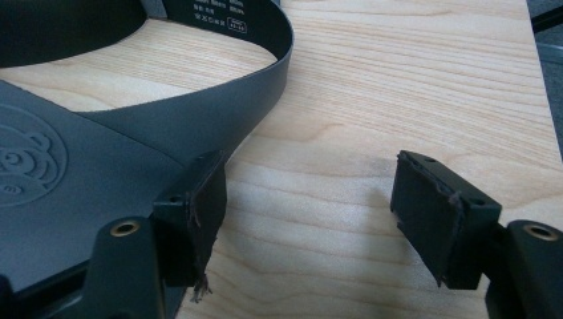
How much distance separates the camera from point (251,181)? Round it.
5 inches

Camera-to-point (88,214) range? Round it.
3 inches

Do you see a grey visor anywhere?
yes

